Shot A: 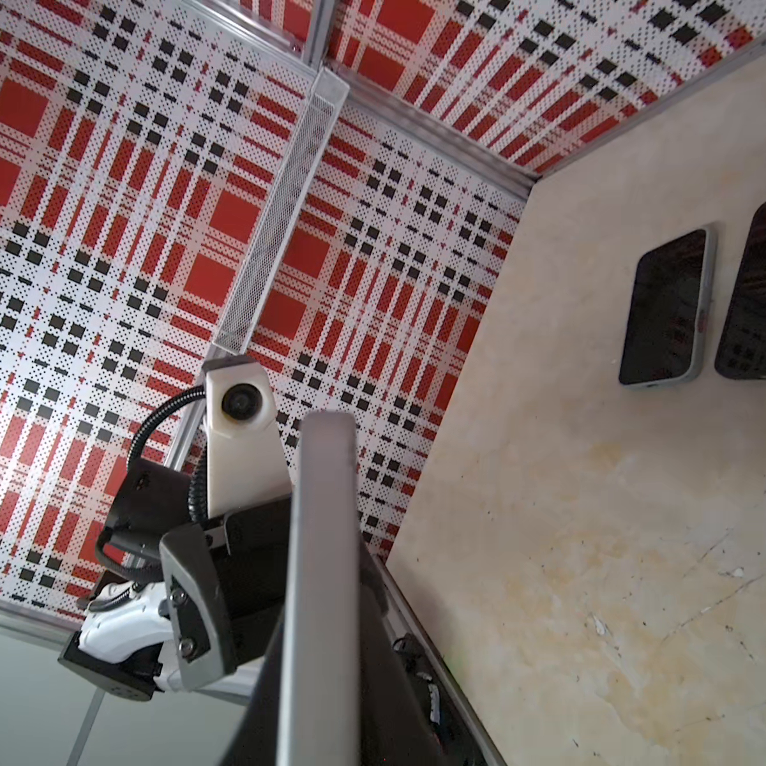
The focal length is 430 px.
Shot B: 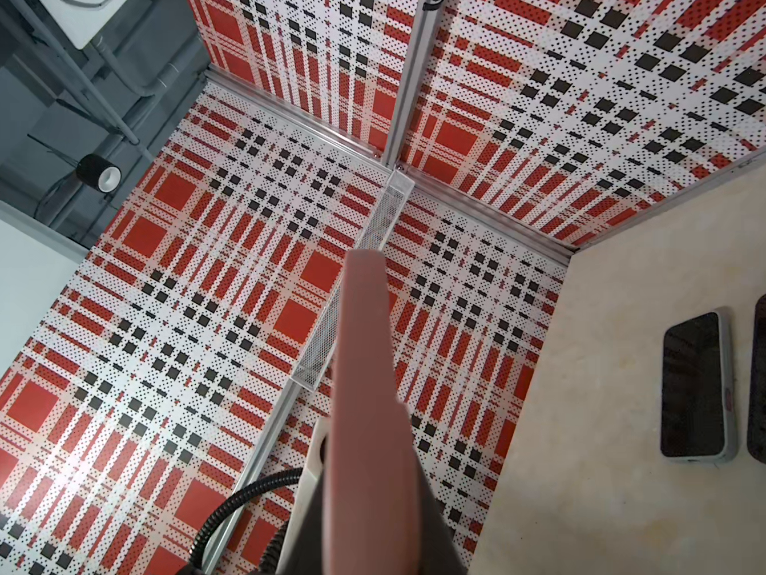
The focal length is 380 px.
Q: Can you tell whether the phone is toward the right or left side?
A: right
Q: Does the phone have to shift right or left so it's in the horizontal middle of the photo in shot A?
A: left
